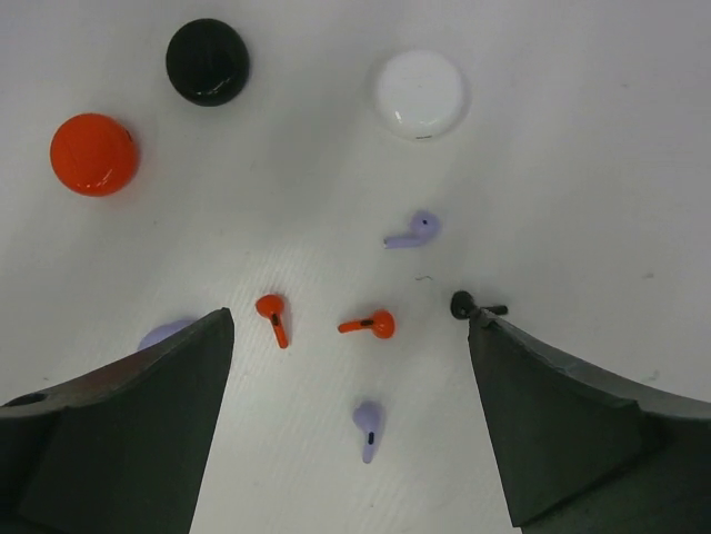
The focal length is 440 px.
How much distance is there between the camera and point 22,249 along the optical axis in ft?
0.896

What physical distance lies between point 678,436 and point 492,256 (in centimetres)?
20.1

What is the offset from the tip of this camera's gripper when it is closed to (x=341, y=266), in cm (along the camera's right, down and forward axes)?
(-0.6, -1.8, 10.7)

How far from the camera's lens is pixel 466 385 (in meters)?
0.250

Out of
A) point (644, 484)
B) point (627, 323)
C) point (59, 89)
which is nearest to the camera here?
point (644, 484)

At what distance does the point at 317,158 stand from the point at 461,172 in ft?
0.279

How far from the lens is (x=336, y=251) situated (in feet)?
0.842

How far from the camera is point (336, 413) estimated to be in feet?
0.840

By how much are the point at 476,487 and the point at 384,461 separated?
0.054m

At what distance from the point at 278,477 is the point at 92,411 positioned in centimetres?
21.5

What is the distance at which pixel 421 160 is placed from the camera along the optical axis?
0.252m

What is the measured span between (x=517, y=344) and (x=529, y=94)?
0.633 ft

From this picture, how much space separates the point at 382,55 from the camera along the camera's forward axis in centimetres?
25.4

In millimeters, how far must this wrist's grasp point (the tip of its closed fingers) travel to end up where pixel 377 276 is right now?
107

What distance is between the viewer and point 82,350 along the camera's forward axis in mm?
269

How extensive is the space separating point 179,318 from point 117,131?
0.116 m

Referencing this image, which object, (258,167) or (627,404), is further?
(258,167)

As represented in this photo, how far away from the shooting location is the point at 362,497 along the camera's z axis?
0.835 ft

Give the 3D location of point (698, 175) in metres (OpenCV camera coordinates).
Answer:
(0.191, -0.052, 0.239)

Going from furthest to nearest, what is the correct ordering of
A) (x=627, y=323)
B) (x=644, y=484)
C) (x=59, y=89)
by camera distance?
(x=59, y=89)
(x=627, y=323)
(x=644, y=484)

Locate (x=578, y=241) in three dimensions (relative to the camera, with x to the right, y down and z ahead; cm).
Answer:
(12.6, -1.5, 24.5)

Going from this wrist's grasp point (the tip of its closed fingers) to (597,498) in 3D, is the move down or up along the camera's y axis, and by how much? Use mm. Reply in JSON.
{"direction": "down", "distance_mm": 22}

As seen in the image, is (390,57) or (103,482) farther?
(390,57)

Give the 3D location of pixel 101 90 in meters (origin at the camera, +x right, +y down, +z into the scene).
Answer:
(-0.159, -0.111, 0.269)

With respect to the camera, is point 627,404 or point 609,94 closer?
point 627,404

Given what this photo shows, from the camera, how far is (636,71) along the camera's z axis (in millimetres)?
242

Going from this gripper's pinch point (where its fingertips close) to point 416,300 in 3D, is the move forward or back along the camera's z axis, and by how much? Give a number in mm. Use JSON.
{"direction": "forward", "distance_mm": 103}
